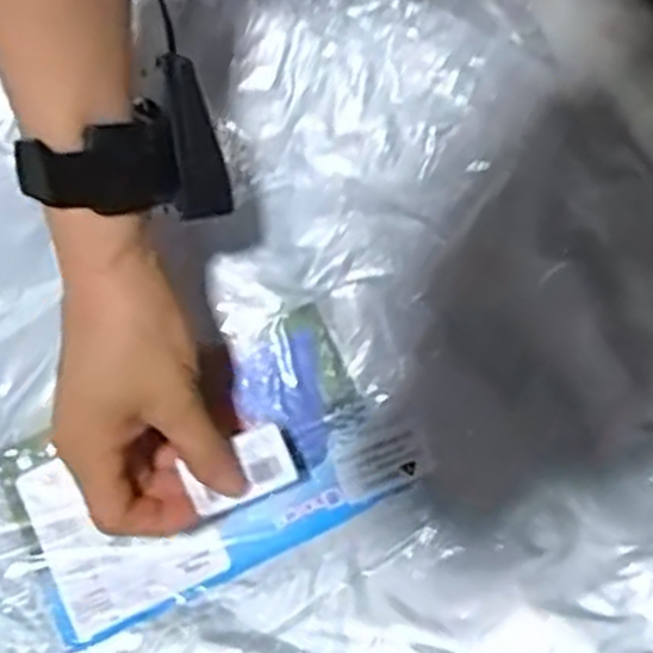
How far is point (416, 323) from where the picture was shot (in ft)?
1.58

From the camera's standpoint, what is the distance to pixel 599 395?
44.9 centimetres

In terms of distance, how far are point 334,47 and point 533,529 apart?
27.8 cm

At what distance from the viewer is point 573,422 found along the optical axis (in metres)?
0.45

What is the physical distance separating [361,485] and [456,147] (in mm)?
186

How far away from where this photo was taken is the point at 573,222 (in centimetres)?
47.9

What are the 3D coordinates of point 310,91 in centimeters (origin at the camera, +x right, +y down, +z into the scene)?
(-0.9, -13.0, 51.7)

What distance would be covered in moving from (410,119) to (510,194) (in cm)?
7.0

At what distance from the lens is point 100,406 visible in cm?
39.4

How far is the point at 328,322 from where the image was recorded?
1.593ft

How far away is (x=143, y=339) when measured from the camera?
38.3 centimetres

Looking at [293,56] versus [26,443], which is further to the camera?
[293,56]

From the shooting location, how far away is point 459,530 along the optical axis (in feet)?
1.45

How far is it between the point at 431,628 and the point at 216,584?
0.10 metres

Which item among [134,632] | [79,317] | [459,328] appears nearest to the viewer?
[79,317]

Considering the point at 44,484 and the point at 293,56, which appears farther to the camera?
the point at 293,56

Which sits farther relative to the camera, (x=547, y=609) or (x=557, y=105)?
(x=557, y=105)

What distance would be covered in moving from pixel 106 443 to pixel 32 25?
167 mm

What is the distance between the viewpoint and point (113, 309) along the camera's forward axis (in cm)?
37.8

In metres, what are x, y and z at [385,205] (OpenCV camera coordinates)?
(0.032, -0.065, 0.500)

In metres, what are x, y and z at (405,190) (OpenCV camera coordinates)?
(0.043, -0.073, 0.500)

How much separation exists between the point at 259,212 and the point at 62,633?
0.23 meters

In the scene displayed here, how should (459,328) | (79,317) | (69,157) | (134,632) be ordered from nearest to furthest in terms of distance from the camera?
(69,157)
(79,317)
(134,632)
(459,328)
